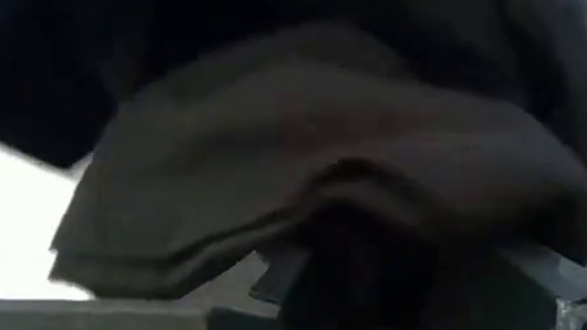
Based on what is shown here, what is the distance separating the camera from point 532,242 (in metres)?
0.075

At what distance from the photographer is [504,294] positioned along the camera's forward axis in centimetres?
6.8

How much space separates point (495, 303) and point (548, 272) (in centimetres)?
1.3

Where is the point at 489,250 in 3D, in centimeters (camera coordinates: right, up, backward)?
(3.7, -1.6, -7.5)

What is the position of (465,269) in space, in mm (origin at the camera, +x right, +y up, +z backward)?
(36, -22, -84)

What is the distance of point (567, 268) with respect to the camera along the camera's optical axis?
0.209 feet

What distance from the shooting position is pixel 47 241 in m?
0.187

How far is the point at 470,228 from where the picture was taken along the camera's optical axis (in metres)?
0.078

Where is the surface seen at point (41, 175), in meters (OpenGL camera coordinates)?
(-0.114, -0.004, -0.201)

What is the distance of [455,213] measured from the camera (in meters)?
0.077

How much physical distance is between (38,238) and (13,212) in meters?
0.018

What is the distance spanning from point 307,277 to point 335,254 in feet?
0.048

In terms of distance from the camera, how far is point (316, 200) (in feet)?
0.273

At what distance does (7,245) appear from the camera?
18.5 centimetres

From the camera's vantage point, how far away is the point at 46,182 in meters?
0.200
